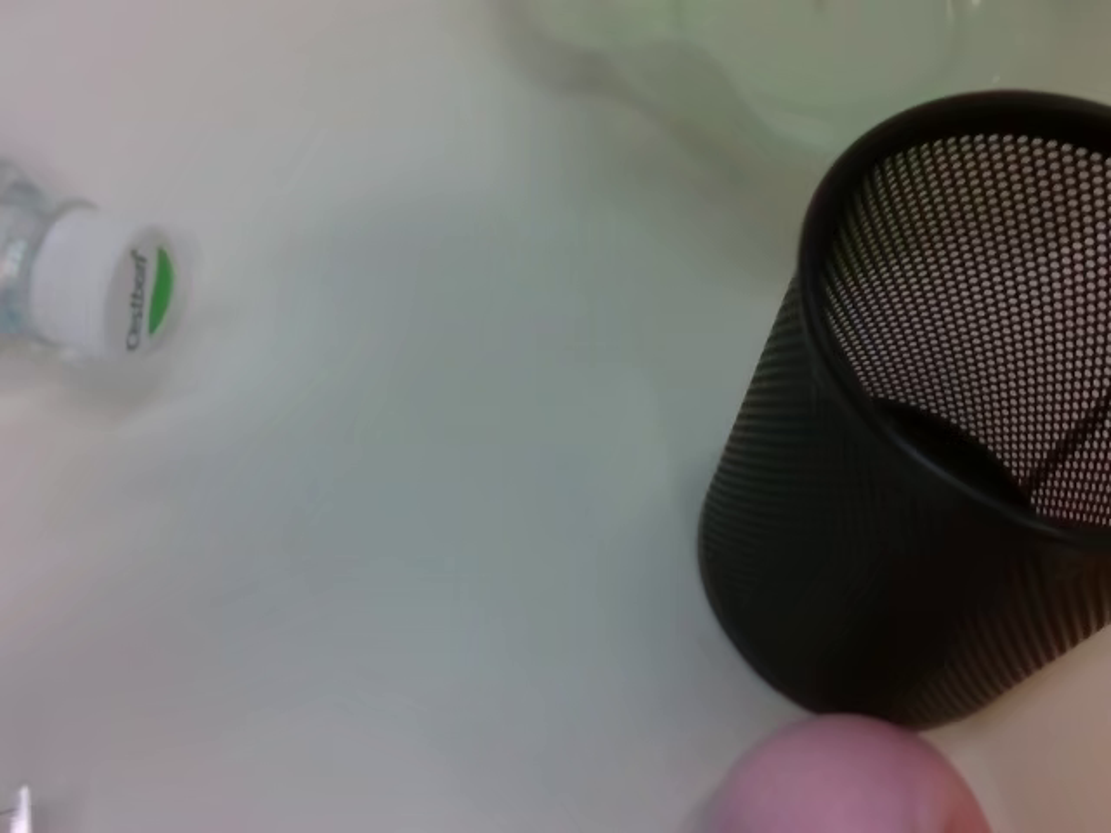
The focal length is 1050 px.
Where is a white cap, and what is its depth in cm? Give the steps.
Location: (106, 299)
Opposite edges: (87, 355), (126, 221)
Size in the image = sqrt((126 - 87)^2 + (355 - 221)^2) = 140 px
Physical size: about 3.1 cm
Depth = focal length * physical size / size in the image = 1050 * 3.1 / 140 = 23.2 cm
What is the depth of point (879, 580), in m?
0.18
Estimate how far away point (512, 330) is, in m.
0.28
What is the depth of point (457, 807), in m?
0.22
